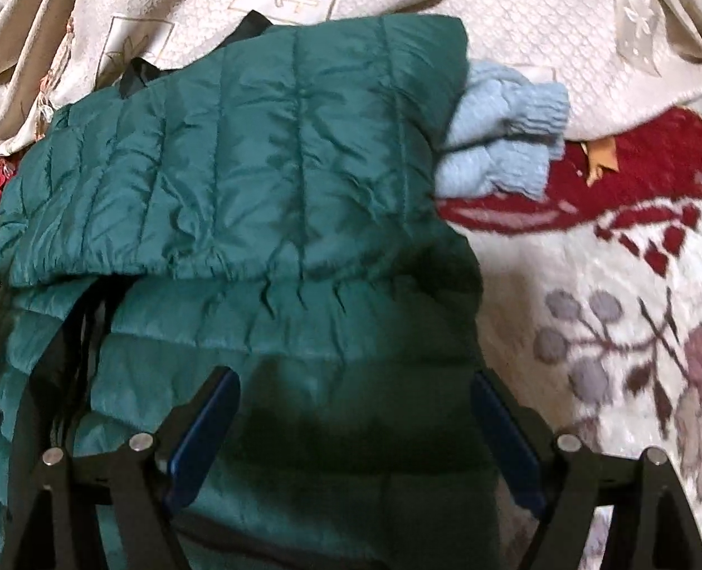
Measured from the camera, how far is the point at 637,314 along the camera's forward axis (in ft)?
0.53

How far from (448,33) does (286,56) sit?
10.3cm

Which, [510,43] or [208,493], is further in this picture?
[510,43]

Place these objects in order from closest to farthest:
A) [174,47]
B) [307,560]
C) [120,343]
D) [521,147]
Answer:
[307,560]
[120,343]
[521,147]
[174,47]

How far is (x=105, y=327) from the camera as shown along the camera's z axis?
16.0 cm

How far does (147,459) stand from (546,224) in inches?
9.91

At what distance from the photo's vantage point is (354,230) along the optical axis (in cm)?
15.5

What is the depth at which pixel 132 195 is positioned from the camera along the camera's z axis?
0.17m

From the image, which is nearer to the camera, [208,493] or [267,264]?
[208,493]

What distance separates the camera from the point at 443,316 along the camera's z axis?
0.15 m

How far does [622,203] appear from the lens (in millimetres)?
223

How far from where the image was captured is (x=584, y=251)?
195mm

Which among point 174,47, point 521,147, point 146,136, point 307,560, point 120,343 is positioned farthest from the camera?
point 174,47

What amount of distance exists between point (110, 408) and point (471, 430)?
0.540 feet

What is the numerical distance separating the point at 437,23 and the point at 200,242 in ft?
0.64

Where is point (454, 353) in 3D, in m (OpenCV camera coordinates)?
(0.043, 0.029, 0.137)

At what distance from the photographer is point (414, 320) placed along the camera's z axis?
0.478 feet

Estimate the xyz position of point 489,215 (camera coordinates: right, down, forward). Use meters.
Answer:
(0.096, -0.048, 0.220)

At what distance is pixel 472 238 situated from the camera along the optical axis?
20.7 centimetres

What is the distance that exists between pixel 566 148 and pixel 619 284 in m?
0.16

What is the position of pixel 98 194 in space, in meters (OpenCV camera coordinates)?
(-0.167, -0.059, 0.175)

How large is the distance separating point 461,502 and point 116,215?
226 millimetres

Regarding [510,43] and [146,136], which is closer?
[146,136]
